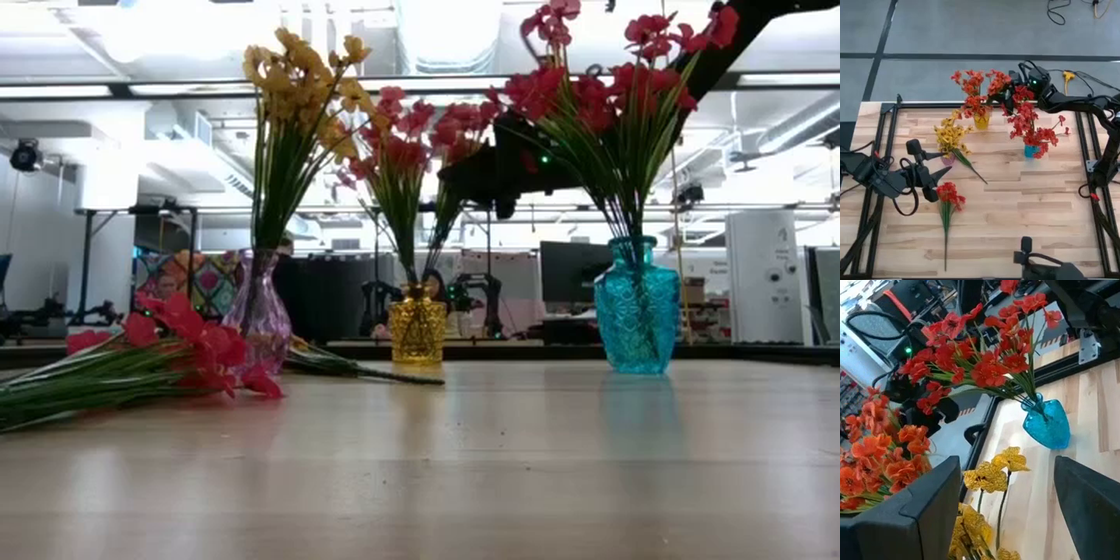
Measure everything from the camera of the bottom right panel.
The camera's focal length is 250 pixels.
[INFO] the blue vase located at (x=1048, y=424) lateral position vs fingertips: 112 millimetres to the right
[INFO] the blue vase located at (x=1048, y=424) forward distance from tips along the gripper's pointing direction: 366 millimetres
